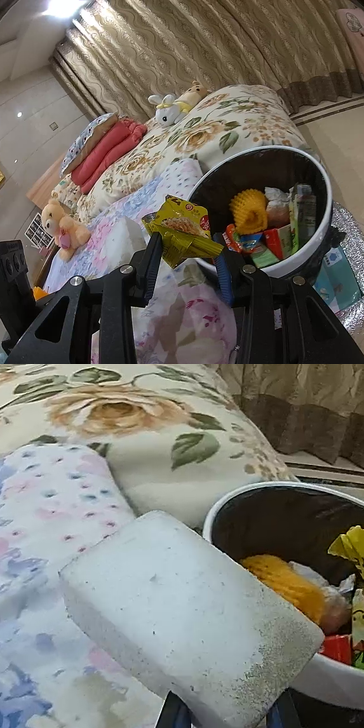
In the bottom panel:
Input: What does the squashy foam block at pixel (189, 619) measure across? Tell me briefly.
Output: 5.0cm wide.
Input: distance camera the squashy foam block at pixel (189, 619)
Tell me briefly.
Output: About 11.5cm from the camera.
